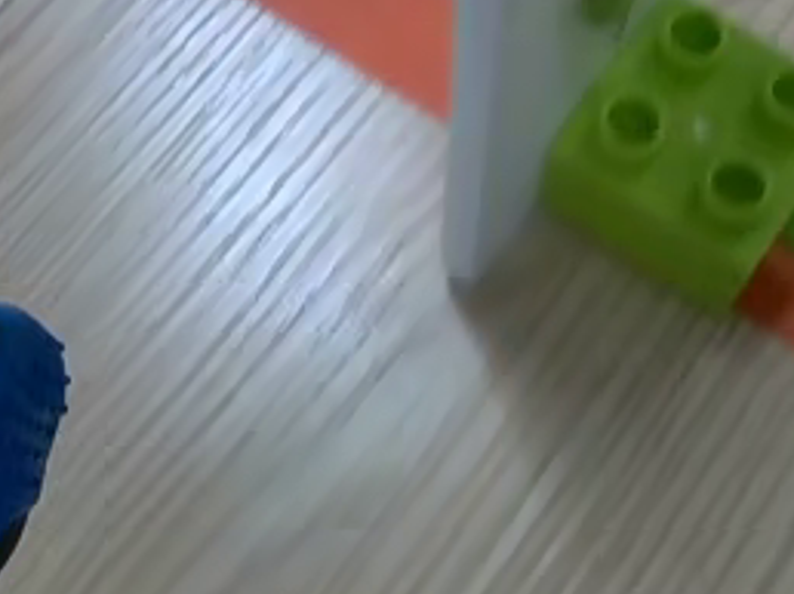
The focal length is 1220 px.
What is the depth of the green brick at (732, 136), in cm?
17.0
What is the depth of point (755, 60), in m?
0.17
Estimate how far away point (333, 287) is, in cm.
18.4
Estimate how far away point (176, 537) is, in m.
0.17
